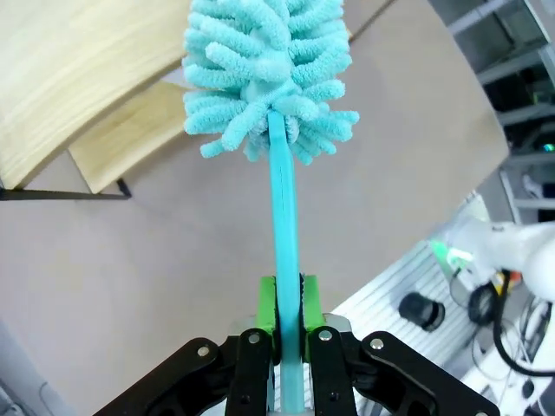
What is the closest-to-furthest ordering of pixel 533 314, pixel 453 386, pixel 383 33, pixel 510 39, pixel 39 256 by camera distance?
1. pixel 453 386
2. pixel 39 256
3. pixel 383 33
4. pixel 533 314
5. pixel 510 39

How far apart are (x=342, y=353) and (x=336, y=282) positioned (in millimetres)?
489

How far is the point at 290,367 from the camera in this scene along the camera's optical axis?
0.120 metres

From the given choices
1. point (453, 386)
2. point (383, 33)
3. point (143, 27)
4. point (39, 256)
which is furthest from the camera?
point (383, 33)

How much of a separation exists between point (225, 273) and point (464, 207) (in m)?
0.684

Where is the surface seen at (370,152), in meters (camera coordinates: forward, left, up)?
(0.573, -0.176, 0.114)

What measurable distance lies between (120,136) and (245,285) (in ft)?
1.065

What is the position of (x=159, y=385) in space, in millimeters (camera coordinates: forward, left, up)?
(80, 36, -52)

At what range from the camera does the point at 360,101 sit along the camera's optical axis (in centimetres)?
56.6

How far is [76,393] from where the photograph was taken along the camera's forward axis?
471mm

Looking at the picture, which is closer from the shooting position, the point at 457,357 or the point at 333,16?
the point at 333,16

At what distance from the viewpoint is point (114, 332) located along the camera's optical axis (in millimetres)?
490

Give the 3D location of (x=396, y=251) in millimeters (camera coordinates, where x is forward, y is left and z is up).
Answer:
(593, -236, -78)

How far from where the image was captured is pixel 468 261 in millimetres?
710

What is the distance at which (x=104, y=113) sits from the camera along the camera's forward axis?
17.5 centimetres

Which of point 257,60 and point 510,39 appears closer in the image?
point 257,60

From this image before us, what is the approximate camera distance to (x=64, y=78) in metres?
0.159

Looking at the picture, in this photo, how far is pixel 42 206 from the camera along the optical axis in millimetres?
454

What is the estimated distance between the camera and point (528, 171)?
5.987ft

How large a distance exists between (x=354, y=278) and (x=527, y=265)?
374 millimetres

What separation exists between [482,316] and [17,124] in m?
1.128

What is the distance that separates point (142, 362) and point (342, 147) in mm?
547

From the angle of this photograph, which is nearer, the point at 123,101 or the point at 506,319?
the point at 123,101
